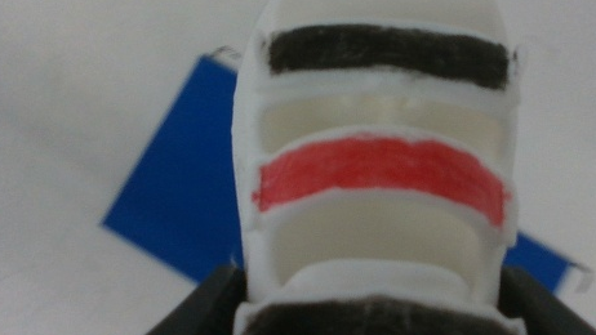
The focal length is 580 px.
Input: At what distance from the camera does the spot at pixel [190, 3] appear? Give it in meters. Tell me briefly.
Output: About 0.30 m.
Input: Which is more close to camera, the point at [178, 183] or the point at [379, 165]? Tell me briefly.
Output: The nearer one is the point at [379, 165].
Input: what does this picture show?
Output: a white object with black and red bands sits in front of a blue rectangular shape on a pale surface.
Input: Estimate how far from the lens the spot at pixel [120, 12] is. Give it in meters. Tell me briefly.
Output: It's roughly 0.30 m from the lens.
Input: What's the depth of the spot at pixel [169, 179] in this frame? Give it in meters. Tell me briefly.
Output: Close to 0.28 m.
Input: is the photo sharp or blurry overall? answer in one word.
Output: blurry
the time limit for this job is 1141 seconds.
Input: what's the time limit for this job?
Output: the time limit is 1141 seconds.
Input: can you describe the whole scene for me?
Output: a white and cream object with a red band and dark bands fills the middle of the view, with dark parts at the bottom edge. behind it, a blue rectangular shape lies at an angle on a pale surface. the image is fairly blurry.
